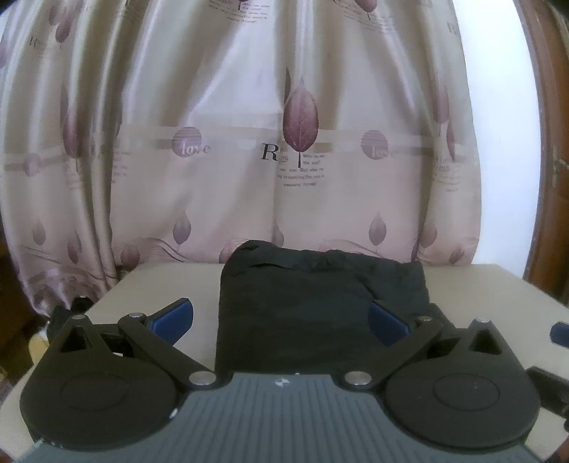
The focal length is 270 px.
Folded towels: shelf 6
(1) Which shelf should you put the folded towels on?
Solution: Shelf 6
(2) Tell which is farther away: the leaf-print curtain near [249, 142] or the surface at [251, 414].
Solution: The leaf-print curtain near [249, 142].
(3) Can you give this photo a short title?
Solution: Gripper over a dark item
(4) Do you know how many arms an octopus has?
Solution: An octopus has eight arms.
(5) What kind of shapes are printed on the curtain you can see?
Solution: Leaf shapes and circles
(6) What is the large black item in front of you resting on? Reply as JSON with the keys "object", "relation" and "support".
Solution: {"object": "large black item", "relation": "on", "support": "pale table"}
